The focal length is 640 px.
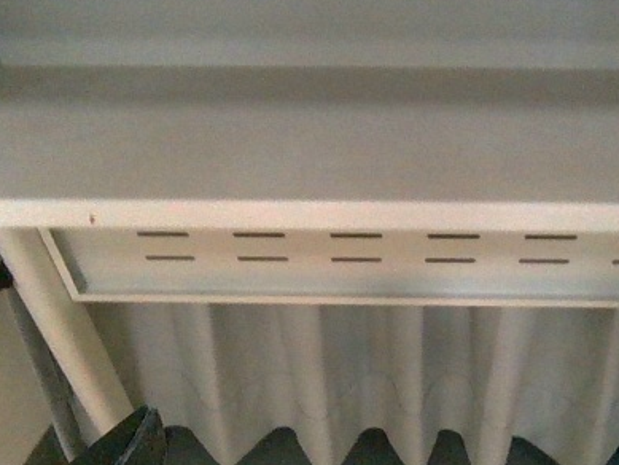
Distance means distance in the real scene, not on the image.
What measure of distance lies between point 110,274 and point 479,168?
0.362 meters

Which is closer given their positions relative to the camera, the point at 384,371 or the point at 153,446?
the point at 153,446

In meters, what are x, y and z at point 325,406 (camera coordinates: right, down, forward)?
(0.020, 0.211, 0.759)

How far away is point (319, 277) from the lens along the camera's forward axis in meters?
0.616

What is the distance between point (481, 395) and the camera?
2.338ft

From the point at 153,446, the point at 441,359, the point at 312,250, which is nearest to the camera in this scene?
the point at 153,446

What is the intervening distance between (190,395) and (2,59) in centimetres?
41.6

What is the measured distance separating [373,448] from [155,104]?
20.21 inches

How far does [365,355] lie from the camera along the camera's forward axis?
770mm

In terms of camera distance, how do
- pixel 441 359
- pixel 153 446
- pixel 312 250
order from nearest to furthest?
pixel 153 446 < pixel 312 250 < pixel 441 359

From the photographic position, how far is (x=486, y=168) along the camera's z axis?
414 mm

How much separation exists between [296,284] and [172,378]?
0.242 m

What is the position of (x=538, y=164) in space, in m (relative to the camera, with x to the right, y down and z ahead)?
(0.154, -0.045, 0.420)

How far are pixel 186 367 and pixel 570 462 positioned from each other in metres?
0.483

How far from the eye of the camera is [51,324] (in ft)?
1.909

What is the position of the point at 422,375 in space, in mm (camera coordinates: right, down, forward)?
(131, 165, 719)

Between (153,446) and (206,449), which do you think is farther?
(206,449)

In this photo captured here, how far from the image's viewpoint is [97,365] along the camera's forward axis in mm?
628

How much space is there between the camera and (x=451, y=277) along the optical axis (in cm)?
60.1

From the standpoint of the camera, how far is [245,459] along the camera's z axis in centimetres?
80.0

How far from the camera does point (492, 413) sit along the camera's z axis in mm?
708

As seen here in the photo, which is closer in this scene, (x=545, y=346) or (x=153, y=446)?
(x=153, y=446)

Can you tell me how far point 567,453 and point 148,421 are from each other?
2.559ft
